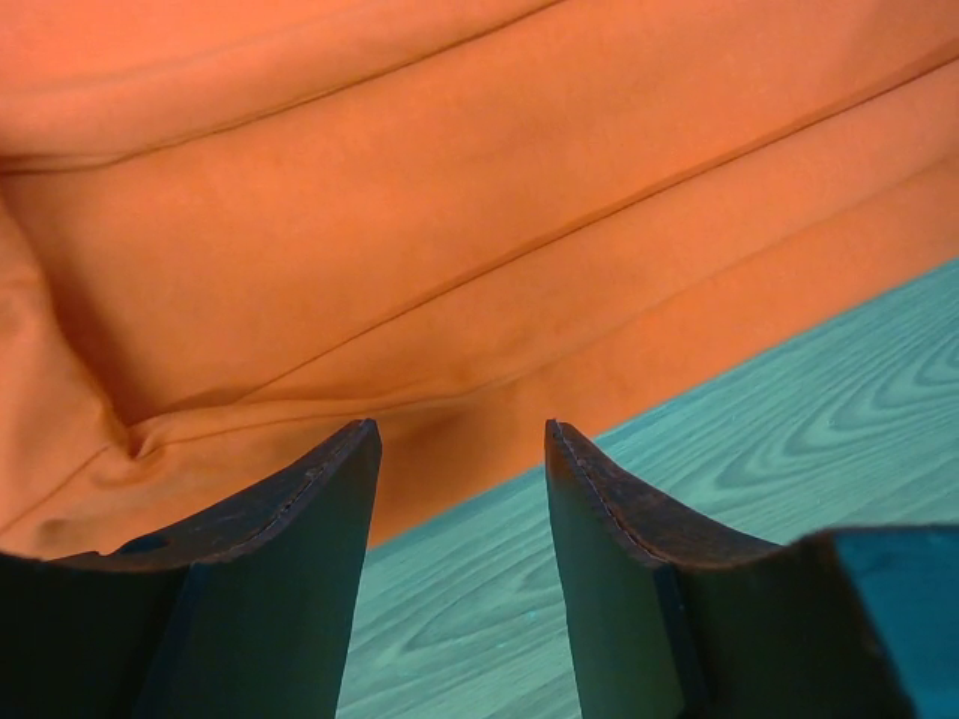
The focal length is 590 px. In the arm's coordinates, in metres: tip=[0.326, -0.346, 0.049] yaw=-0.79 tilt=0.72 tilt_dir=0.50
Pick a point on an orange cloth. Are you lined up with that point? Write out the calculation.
Orange cloth: at (460, 223)
Going straight down, the gripper lands at: (443, 406)
Offset right in the picture ≈ 0.006 m
Offset up in the picture ≈ 0.053 m
Picture right, in the arm's axes = (cos(yaw), sin(yaw)) = (cos(-0.79), sin(-0.79)) = (0.704, -0.710)
Picture up, in the arm's axes = (-sin(yaw), cos(yaw)) = (0.710, 0.704)
Move = offset right · picture right + offset up · picture up = 0.006 · (0.704, -0.710) + 0.053 · (0.710, 0.704) = (0.042, 0.033) m
Target = tip + move = (0.326, -0.346) + (0.042, 0.033) = (0.368, -0.313) m
Length of the move = √(0.042² + 0.033²) = 0.053 m
Lined up (within 0.02 m)? 0.053 ≥ 0.02, so no
